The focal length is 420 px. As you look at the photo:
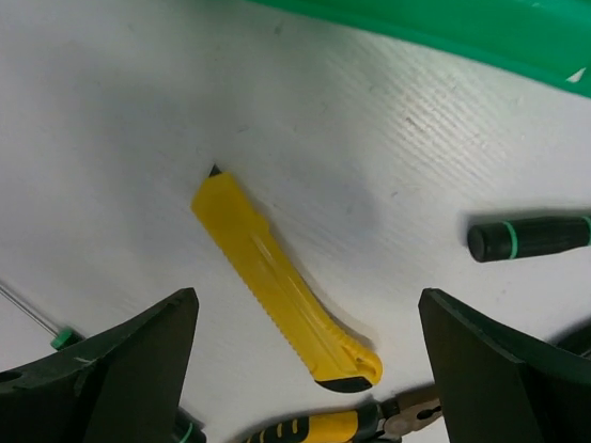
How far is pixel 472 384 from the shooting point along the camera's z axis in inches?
3.86

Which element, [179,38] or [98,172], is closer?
[179,38]

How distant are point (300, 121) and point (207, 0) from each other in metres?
0.05

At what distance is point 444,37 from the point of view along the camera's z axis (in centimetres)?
12.1

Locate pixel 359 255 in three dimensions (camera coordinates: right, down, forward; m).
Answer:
(0.029, 0.016, 0.190)

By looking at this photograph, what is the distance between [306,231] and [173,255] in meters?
0.06

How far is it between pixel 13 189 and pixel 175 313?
0.10 meters

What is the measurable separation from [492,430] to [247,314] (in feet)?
0.44

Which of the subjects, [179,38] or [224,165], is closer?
[179,38]

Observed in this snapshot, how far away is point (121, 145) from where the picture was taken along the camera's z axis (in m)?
0.17

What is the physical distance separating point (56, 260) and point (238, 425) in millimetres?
135

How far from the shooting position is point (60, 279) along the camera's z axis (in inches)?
7.76

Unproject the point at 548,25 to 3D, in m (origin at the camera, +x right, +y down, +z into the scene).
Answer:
(0.068, -0.053, 0.110)

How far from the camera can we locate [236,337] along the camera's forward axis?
21.2cm

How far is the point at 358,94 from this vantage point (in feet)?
0.52

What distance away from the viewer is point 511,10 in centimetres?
10.8

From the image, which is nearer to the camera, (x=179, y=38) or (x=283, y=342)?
(x=179, y=38)

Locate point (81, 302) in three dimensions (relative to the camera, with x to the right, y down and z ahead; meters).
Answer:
(-0.102, 0.039, 0.203)

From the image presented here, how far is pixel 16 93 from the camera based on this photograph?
0.525 feet

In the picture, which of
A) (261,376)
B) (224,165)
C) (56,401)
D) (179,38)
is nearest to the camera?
(56,401)

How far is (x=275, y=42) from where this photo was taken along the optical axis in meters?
0.15

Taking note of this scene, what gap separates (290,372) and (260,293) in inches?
2.40

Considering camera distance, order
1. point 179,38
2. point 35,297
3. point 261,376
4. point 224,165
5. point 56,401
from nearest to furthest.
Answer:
point 56,401, point 179,38, point 224,165, point 35,297, point 261,376
